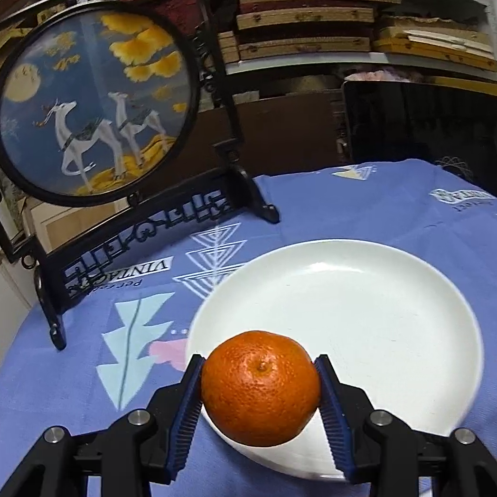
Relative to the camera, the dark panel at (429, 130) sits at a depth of 91.5 cm.
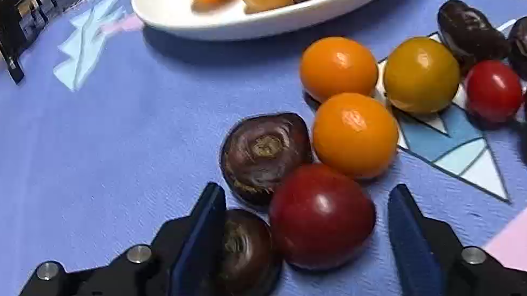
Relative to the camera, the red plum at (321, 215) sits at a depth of 10.2 cm.
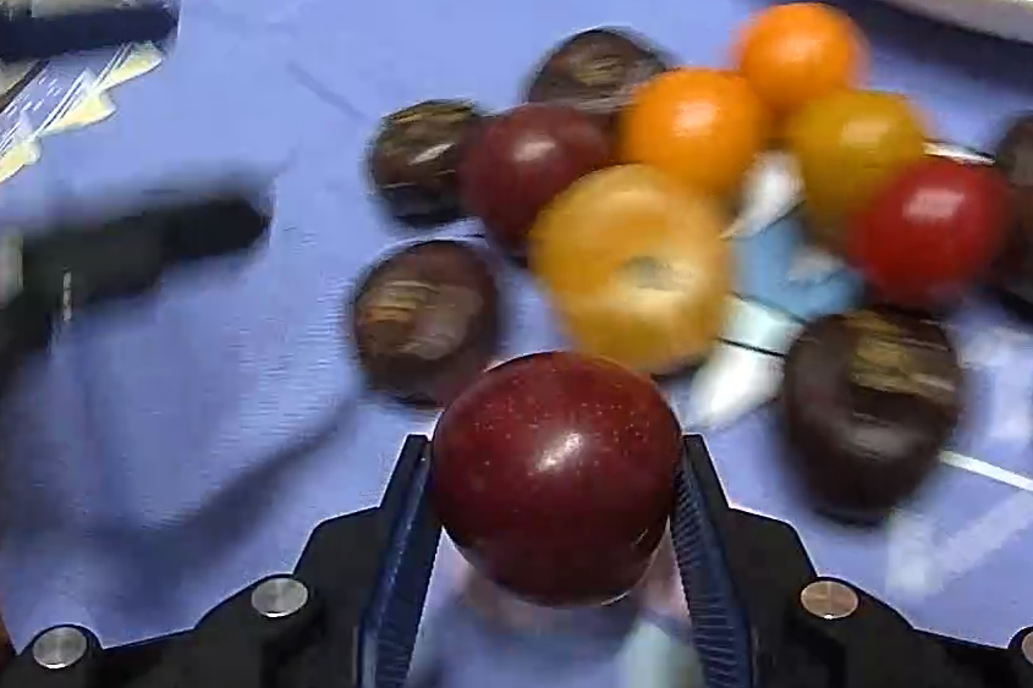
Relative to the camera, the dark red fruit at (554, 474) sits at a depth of 9.9 cm.
